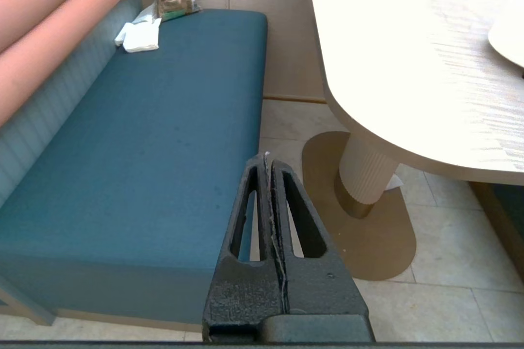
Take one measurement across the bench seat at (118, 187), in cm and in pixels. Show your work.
Real size ≈ 108.7 cm
Edges: (77, 315), (173, 21)
Size in pixels = √((173 - 77)² + (315 - 21)²) = 309 px
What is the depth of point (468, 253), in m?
1.161
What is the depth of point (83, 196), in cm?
68.3
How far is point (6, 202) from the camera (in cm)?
66.9
